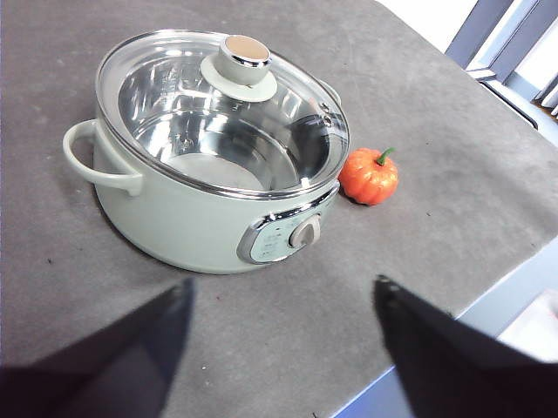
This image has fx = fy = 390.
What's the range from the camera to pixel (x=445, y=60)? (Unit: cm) Approximately 101.7 cm.
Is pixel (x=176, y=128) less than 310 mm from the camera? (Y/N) N.
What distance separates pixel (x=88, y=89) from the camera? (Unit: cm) Approximately 53.8 cm.
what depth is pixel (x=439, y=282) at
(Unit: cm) Approximately 50.9 cm.
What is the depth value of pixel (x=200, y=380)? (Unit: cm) Approximately 34.4 cm.
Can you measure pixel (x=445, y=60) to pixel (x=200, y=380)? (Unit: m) Approximately 0.983 m.
